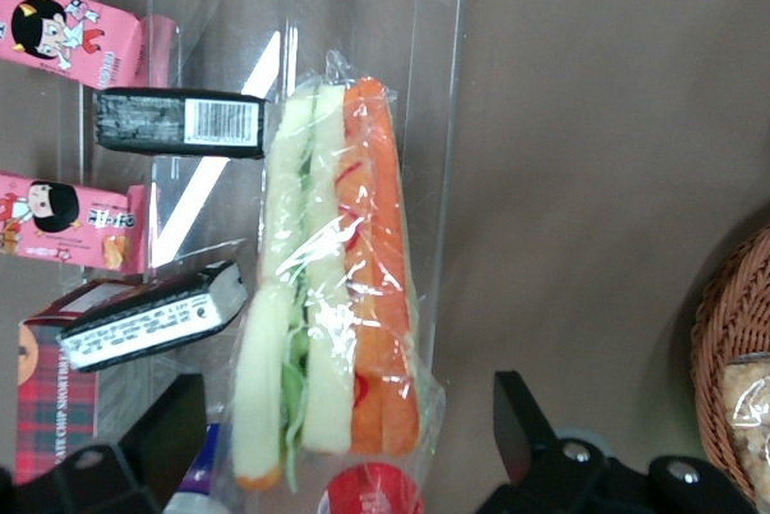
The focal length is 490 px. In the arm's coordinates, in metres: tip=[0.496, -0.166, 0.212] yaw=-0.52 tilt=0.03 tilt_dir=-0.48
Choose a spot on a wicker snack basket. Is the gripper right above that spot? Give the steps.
Wicker snack basket: at (738, 321)
Going straight down, the gripper lands at: (354, 377)
Offset right in the picture ≈ 0.259 m
Offset up in the picture ≈ -0.053 m (measured parallel to the ground, though from here the point appears above the landing spot)
Picture right, in the arm's axes = (cos(yaw), sin(yaw)) = (cos(-0.52), sin(-0.52)) = (0.868, -0.497)
Picture up, in the arm's axes = (-sin(yaw), cos(yaw)) = (0.497, 0.868)
Move = offset right · picture right + offset up · picture up = 0.259 · (0.868, -0.497) + (-0.053) · (0.497, 0.868) = (0.198, -0.175) m
Target = tip + move = (0.496, -0.166) + (0.198, -0.175) = (0.694, -0.341) m
Length of the move = √(0.198² + (-0.175)²) = 0.264 m
Lined up (within 0.02 m)? 0.264 ≥ 0.02, so no
